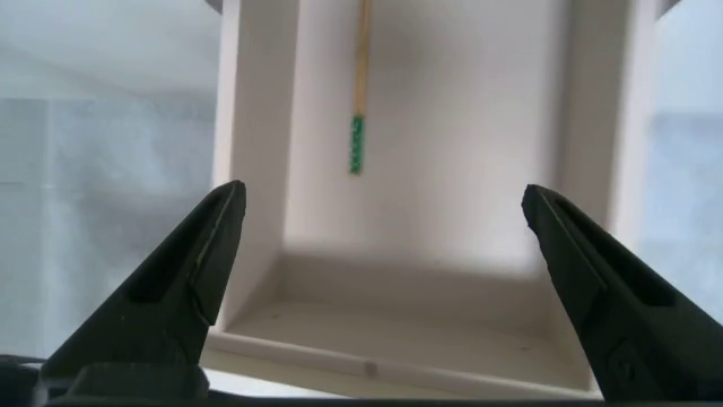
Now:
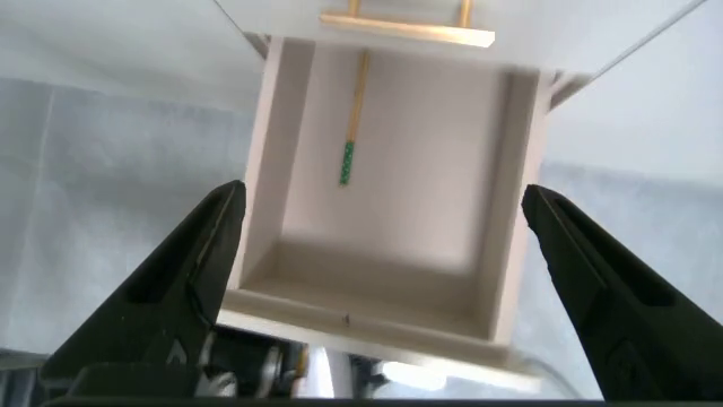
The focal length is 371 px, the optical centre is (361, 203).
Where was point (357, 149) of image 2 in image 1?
[368, 126]
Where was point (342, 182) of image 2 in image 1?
[354, 171]
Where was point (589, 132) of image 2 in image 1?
[700, 60]
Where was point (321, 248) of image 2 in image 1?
[337, 258]
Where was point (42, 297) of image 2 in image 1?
[71, 324]
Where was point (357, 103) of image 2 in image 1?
[364, 64]
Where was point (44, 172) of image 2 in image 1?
[54, 194]
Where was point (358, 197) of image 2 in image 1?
[378, 188]
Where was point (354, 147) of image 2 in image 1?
[363, 124]
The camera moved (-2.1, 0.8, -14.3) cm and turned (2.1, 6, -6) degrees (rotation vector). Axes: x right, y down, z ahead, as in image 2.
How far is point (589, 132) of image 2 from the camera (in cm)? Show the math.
In image 1: (700, 60)
Lens distortion: small
Corrected for the turn = (700, 60) rotated by (-2.1, -6, 6) degrees = (642, 117)
Disparity in x = 642 - 589 = 53 px
Pixels from centre = 642 - 361 = 281 px
Depth = (focal length * move right - pixels from centre * move ahead) / disparity = (371 * (-2.1) - 281 * (-14.3)) / 53 = (-779.1 - (-4018.3)) / 53 = 3239.2 / 53 = 61.1 cm
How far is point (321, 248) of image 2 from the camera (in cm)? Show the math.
In image 1: (337, 258)
Lens distortion: small
Corrected for the turn = (337, 258) rotated by (-2.1, -6, 6) degrees = (291, 268)
Disparity in x = 291 - 321 = -30 px
Pixels from centre = 291 - 361 = -70 px
Depth = (focal length * move right - pixels from centre * move ahead) / disparity = (371 * (-2.1) - (-70) * (-14.3)) / (-30) = (-779.1 - 1001) / (-30) = -1780.1 / (-30) = 59.3 cm
